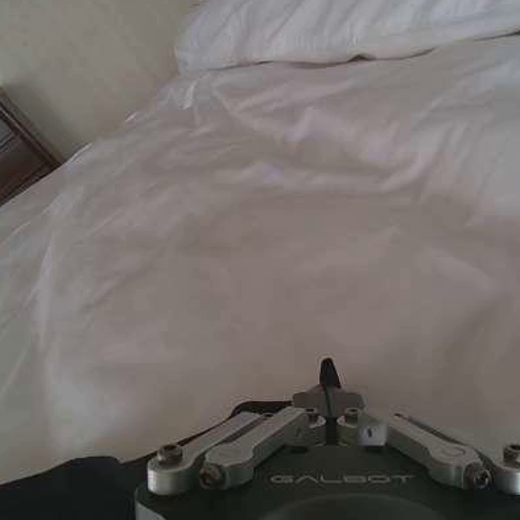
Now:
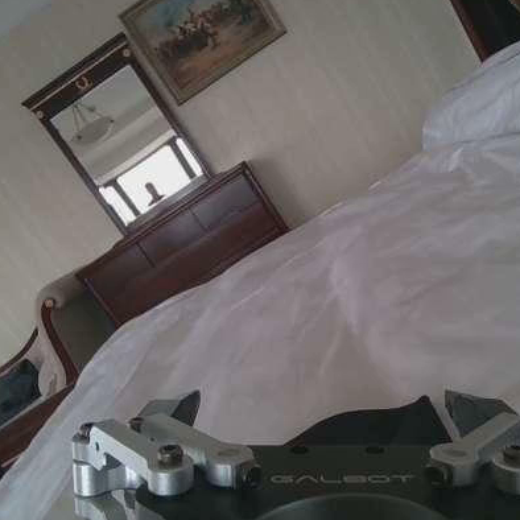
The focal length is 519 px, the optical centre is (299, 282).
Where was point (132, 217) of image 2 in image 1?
out of view
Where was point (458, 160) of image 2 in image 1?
[192, 97]
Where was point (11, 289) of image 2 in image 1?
out of view
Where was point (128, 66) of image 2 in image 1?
out of view
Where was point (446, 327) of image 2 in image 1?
[118, 347]
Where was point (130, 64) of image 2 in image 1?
out of view
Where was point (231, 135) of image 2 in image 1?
out of view
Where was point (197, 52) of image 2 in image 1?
out of view
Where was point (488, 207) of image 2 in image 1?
[196, 168]
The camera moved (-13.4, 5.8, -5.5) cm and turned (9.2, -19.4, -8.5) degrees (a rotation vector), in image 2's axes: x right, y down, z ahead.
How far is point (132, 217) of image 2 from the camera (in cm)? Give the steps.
In image 1: out of view, so can't triangulate
Estimated depth ~ 328.2 cm
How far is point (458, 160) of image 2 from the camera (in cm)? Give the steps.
In image 1: (192, 97)
Lens distortion: small
Without the rotation = (192, 97) rotated by (-9.2, 19.4, 8.5) degrees = (391, 187)
Shift in x = 391 - 458 = -67 px
Pixels from centre = 391 - 299 = 92 px
Depth = (focal length * move right - pixels from centre * move ahead) / shift = (519 * (-13.4) - 92 * (-5.5)) / (-67) = (-6954.6 - (-506)) / (-67) = -6448.6 / (-67) = 96.2 cm
